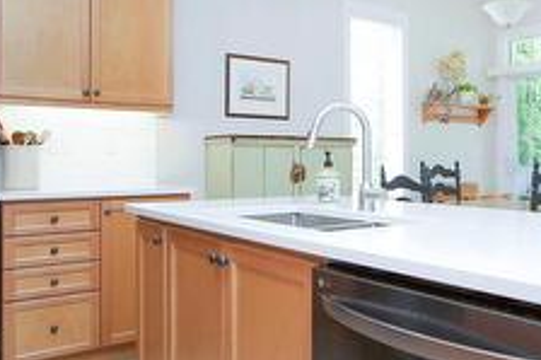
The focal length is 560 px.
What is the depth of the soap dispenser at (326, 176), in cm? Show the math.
Edges: (327, 151), (327, 201)
Real size: about 18.9 cm
Apparent size = 201 - 151 = 50 px
Distance = focal length * real size / apparent size = 560 * 18.9 / 50 = 211.7 cm
